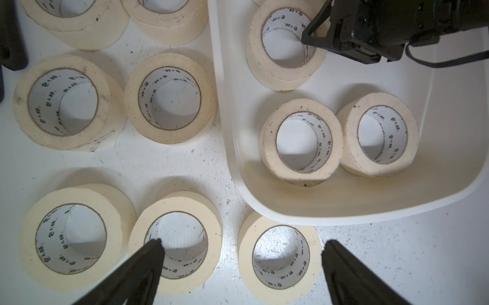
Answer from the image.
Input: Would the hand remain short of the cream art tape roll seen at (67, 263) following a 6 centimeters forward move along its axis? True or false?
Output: True
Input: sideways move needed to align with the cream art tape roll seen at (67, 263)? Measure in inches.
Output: About 8.9 inches to the left.
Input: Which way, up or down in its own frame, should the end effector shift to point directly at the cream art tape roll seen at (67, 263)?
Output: It's down in the gripper's frame.
